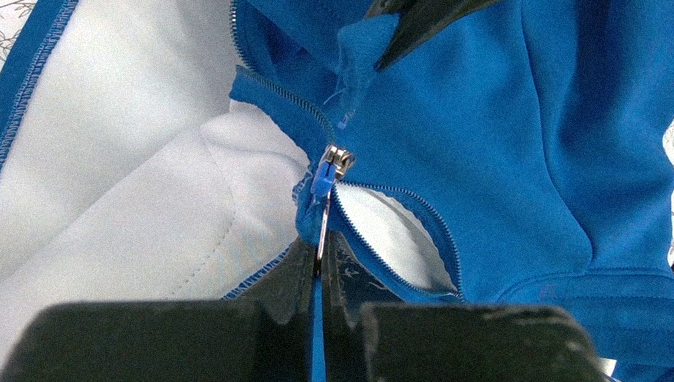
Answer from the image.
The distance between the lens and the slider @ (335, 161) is 11.2 centimeters.
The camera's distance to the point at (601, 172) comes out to 28.9 centimeters.
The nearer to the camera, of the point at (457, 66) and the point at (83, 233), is the point at (83, 233).
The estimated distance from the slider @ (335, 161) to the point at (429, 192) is 17.6 centimeters.
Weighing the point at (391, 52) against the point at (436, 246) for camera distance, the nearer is the point at (391, 52).
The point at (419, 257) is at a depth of 28.5 centimeters.
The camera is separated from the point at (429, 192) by 27.3 centimeters.
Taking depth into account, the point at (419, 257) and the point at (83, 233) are 22.0 centimeters apart.
